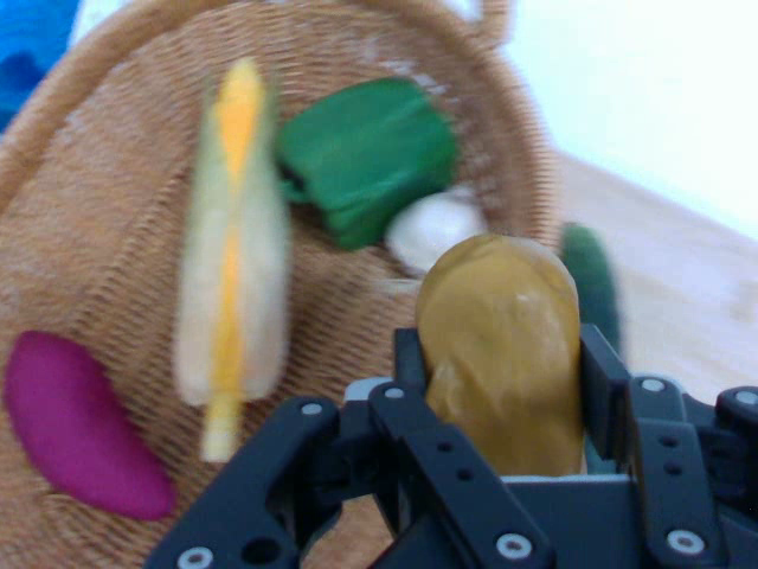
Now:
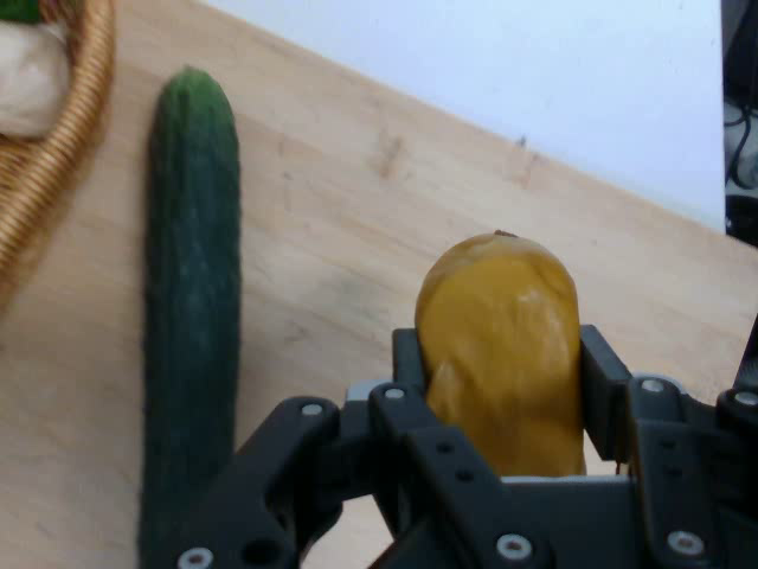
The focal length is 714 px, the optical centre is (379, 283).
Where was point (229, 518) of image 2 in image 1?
on the gripper
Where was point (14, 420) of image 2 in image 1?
hidden
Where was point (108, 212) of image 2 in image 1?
hidden
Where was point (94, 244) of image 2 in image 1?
hidden
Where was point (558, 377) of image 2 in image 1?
moved
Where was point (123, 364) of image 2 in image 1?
hidden
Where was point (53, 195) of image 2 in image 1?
hidden
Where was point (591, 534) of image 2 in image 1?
on the gripper
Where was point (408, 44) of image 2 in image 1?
out of view
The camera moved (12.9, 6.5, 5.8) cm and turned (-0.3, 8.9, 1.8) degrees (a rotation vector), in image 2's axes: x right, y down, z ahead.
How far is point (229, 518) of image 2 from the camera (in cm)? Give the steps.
In image 1: it moves with the camera, so can't triangulate
Estimated depth ~ 10.8 cm
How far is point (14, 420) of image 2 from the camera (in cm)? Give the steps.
In image 1: hidden, so can't triangulate
Estimated depth ~ 30.0 cm
